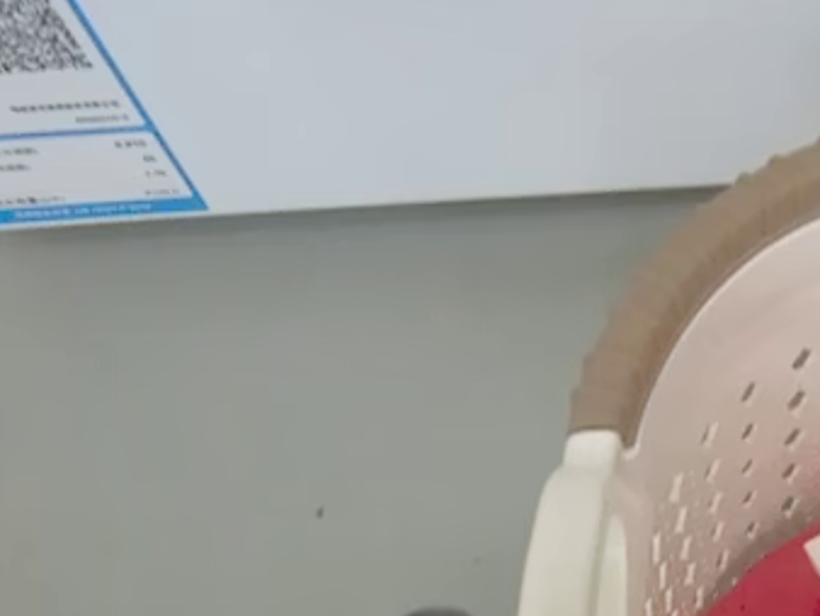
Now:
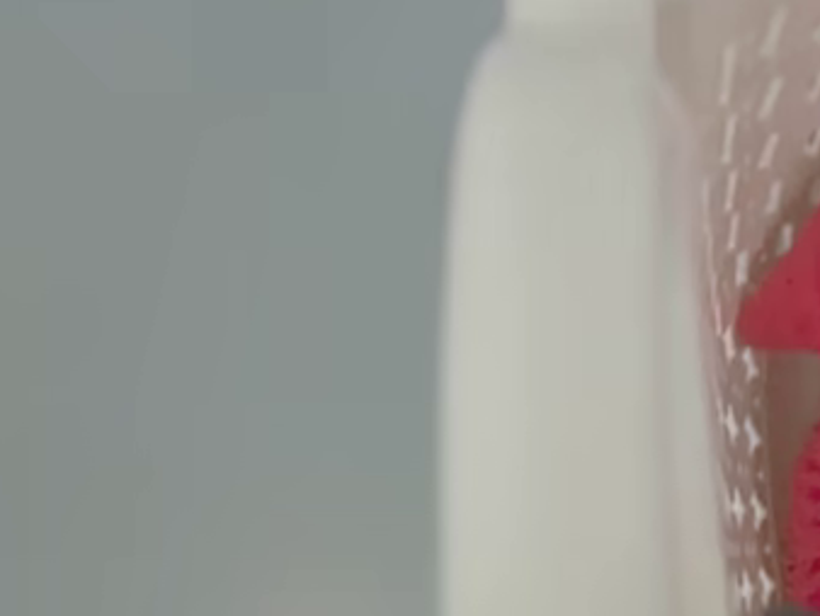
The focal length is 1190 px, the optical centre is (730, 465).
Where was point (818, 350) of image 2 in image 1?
out of view
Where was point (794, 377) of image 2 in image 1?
out of view
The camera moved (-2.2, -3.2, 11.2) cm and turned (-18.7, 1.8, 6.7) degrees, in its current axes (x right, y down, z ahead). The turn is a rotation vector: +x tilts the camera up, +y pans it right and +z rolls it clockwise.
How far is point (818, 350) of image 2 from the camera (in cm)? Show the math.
In image 1: out of view, so can't triangulate
Depth ≈ 18.0 cm
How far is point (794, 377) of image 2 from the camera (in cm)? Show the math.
In image 1: out of view, so can't triangulate
Depth ≈ 18.9 cm
